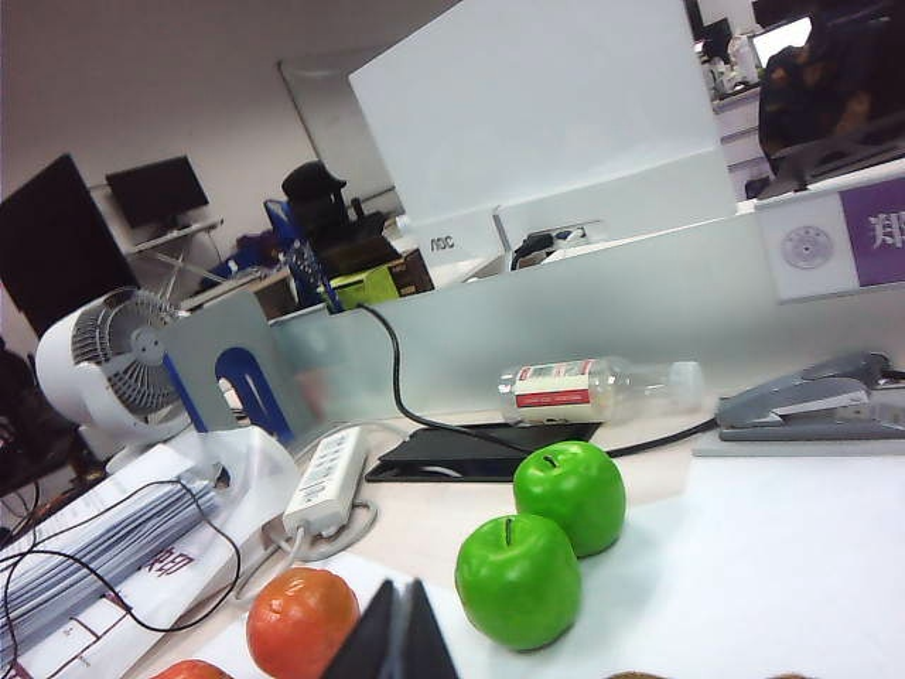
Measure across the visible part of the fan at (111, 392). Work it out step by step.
Actual span ≈ 23.1 cm
Edge pixels: (101, 298), (118, 445)
Span in the image = √((118 − 101)² + (445 − 298)²) = 148 px
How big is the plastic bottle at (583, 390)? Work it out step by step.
Actual span ≈ 20.3 cm
Edge pixels: (499, 393), (701, 386)
Span in the image = √((701 − 499)² + (393 − 386)²) = 202 px
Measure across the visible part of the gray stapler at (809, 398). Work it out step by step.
Actual span ≈ 5.4 cm
Edge pixels: (809, 368), (811, 439)
Span in the image = √((811 − 809)² + (439 − 368)²) = 71 px
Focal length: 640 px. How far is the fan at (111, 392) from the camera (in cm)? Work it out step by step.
Distance = focal length × actual span ÷ span in the image = 640 × 23.1 ÷ 148 = 99.9 cm
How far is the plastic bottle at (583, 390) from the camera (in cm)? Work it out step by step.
Distance = focal length × actual span ÷ span in the image = 640 × 20.3 ÷ 202 = 64.3 cm
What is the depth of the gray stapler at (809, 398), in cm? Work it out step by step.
Distance = focal length × actual span ÷ span in the image = 640 × 5.4 ÷ 71 = 48.7 cm
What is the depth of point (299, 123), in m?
4.770
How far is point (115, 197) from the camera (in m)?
3.713
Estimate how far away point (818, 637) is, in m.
0.339
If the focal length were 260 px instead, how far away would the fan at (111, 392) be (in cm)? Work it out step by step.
Distance = focal length × actual span ÷ span in the image = 260 × 23.1 ÷ 148 = 40.6 cm
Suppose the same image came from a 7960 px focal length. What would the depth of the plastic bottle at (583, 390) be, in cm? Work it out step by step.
Distance = focal length × actual span ÷ span in the image = 7960 × 20.3 ÷ 202 = 799.9 cm
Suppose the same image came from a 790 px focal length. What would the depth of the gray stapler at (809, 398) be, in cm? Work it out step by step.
Distance = focal length × actual span ÷ span in the image = 790 × 5.4 ÷ 71 = 60.1 cm
